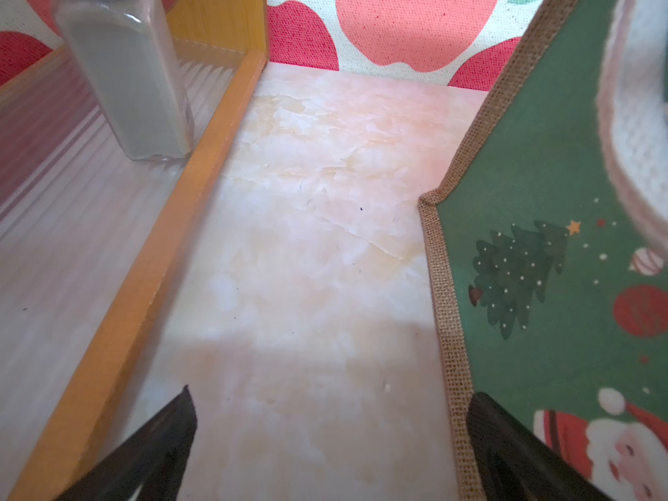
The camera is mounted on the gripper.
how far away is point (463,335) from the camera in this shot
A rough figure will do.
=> 16 centimeters
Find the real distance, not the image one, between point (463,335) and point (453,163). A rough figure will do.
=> 11 centimeters
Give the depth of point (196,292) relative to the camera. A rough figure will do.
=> 16 centimeters
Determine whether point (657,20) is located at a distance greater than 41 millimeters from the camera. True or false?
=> True
